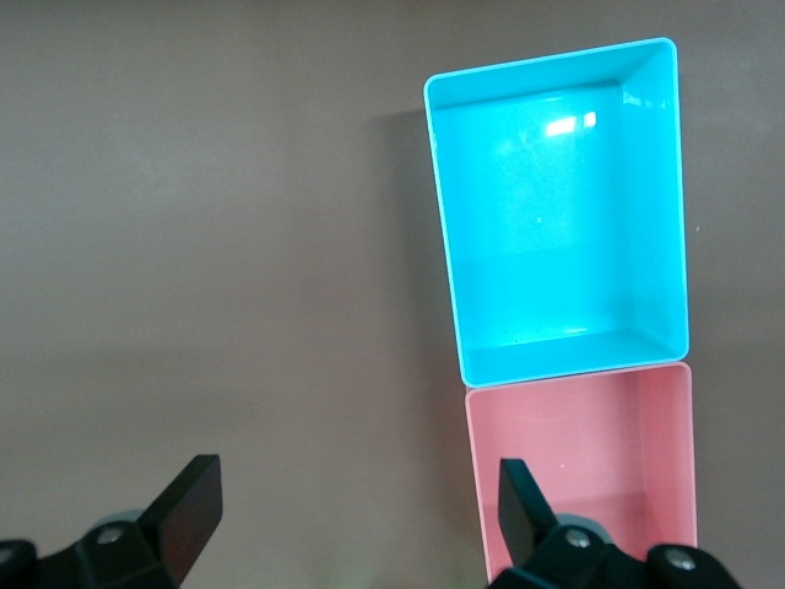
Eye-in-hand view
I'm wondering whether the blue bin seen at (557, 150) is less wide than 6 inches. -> no
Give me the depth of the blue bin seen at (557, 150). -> 54.4 centimeters
